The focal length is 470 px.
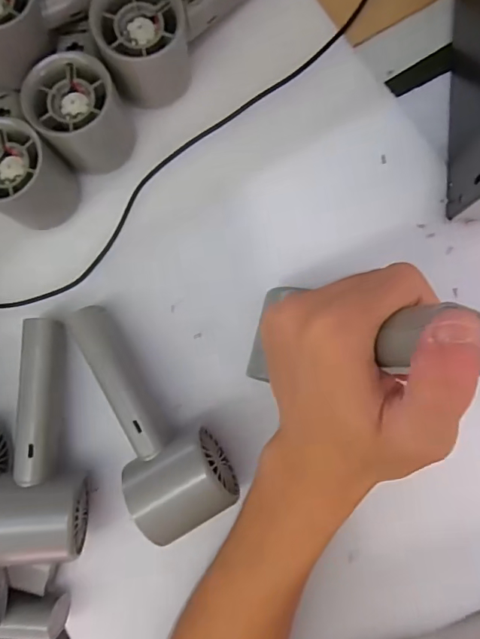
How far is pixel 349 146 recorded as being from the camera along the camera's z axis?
31.3 centimetres

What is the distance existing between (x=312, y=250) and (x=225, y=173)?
3.20 inches

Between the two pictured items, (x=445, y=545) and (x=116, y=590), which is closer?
(x=445, y=545)

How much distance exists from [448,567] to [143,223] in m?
0.311

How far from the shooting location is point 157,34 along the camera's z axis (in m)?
0.295

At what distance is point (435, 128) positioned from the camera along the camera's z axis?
31.3cm

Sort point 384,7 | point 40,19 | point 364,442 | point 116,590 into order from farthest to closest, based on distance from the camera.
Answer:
point 116,590 → point 384,7 → point 40,19 → point 364,442

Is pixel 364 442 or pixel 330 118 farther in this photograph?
pixel 330 118

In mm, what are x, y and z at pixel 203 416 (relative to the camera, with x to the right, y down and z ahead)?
(-25, 67, 325)

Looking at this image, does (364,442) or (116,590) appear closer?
(364,442)

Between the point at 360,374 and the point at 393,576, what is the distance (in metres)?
0.207

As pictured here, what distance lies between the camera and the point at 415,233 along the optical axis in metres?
0.310

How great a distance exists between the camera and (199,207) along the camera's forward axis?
1.076 feet

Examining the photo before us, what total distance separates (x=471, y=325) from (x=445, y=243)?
0.571 feet

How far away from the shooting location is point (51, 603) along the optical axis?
12.79 inches

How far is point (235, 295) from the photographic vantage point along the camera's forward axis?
0.332 m

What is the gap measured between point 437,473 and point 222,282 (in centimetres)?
19.5

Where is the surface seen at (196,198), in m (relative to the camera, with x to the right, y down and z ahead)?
(-0.030, -0.085, 0.328)

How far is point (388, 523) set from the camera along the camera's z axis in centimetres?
31.7

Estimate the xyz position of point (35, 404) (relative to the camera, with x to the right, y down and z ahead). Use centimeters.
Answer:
(-13.6, 5.6, 31.2)

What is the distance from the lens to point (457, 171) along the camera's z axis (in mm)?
310

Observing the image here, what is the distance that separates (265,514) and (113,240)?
8.32 inches

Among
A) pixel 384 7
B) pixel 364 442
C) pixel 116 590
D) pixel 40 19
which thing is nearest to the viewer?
pixel 364 442
